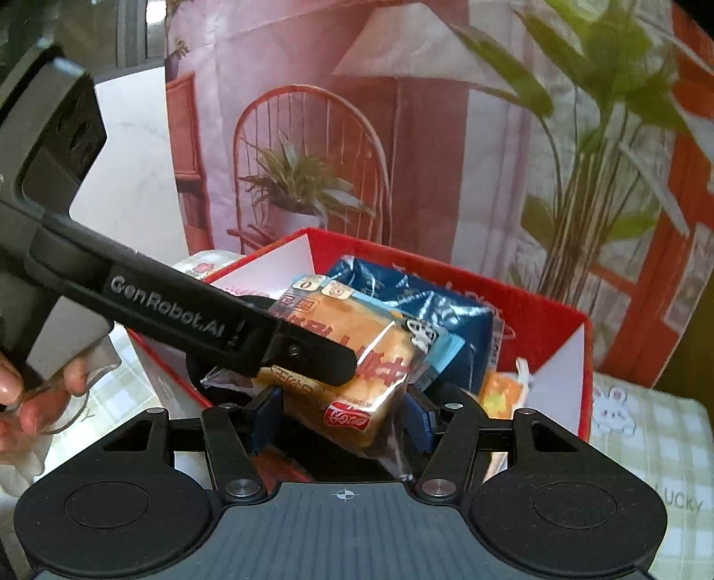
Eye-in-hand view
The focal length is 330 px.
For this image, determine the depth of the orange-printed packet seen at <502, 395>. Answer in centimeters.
22.5 centimeters
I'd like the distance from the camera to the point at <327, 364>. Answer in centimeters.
13.0 centimeters
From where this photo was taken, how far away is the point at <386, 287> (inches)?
10.3 inches
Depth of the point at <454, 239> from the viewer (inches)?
18.7 inches
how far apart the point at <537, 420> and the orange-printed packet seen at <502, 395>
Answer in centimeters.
16.0 centimeters
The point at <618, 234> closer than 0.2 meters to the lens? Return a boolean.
false
